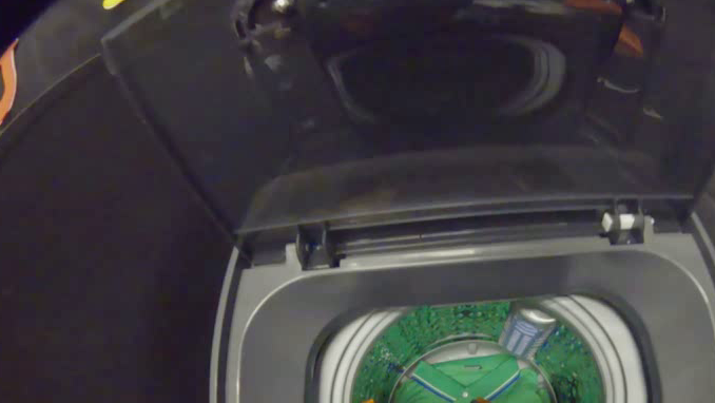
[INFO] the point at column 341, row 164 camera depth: 19.9 cm
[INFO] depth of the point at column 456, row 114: 16.6 cm
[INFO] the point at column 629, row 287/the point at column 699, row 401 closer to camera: the point at column 699, row 401
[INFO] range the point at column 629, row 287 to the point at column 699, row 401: 12.6 cm
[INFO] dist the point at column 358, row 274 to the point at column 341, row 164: 9.3 cm
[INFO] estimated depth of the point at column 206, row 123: 18.1 cm
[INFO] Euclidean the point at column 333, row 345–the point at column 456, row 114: 22.3 cm
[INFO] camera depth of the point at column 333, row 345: 26.1 cm
